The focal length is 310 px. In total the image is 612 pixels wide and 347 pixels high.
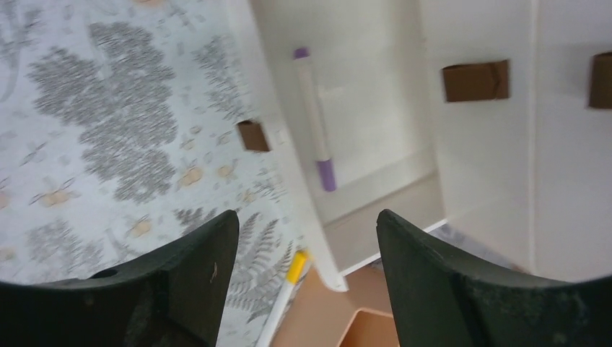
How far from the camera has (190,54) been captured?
0.760 feet

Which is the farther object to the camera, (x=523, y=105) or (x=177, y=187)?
(x=177, y=187)

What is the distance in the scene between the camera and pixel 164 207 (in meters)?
0.257

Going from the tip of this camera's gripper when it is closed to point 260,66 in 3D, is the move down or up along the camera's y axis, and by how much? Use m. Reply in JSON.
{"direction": "up", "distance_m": 0.081}

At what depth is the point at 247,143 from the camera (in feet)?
0.732

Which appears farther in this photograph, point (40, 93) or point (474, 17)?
point (40, 93)

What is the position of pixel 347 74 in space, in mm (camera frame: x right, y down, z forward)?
(34, -91, 275)

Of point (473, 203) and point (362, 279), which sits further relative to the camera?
point (362, 279)

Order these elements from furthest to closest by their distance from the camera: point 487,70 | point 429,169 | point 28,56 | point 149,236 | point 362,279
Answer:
point 429,169, point 362,279, point 149,236, point 28,56, point 487,70

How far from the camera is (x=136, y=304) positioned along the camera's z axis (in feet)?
0.203

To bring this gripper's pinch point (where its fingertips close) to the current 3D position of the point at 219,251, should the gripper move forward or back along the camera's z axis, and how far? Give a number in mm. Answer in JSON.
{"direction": "back", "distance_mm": 32}

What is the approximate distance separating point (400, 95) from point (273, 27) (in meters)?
0.128

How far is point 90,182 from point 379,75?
0.825 feet

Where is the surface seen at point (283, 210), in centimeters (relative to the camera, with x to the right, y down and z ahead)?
(-2.4, 3.1, 29.4)

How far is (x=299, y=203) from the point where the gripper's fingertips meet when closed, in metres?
0.062

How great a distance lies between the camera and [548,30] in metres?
0.137

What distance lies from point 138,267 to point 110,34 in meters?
0.202

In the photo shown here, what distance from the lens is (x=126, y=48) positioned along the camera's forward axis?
217 millimetres

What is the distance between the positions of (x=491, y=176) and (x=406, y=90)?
0.410 feet

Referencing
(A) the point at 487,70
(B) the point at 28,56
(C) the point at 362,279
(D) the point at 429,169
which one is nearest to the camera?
(A) the point at 487,70

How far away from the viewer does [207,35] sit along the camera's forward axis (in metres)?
0.232

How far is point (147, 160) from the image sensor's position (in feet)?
0.796

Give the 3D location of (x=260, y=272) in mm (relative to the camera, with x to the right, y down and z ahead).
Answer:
(-48, 93, 305)

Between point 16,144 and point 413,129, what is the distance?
318 millimetres

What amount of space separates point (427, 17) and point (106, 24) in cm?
21.3

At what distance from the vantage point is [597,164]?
0.137m

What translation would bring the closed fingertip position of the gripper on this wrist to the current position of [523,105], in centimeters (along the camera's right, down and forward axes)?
(11.1, -5.5, 1.0)
